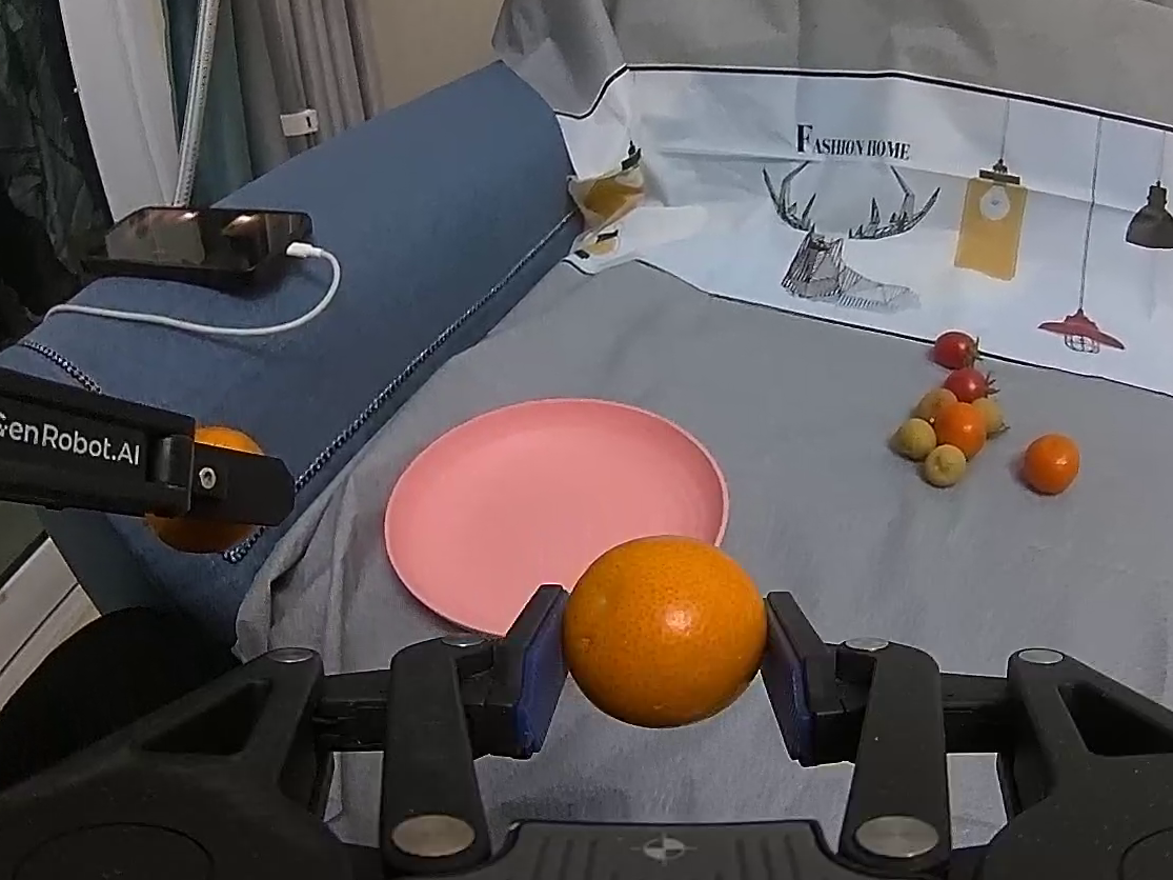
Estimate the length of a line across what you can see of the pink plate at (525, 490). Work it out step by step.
Real size ~ 19.9 cm
Edges: (393, 566), (695, 438)
Size in pixels = sqrt((695 - 393)**2 + (566 - 438)**2) = 328 px
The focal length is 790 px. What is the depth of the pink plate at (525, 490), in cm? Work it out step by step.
Distance from the camera = focal length * real size / size in pixels = 790 * 19.9 / 328 = 47.9 cm
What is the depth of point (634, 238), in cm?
77.0
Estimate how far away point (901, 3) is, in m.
0.657
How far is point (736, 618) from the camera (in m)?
0.125
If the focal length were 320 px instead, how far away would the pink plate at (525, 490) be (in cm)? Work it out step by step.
Distance from the camera = focal length * real size / size in pixels = 320 * 19.9 / 328 = 19.4 cm
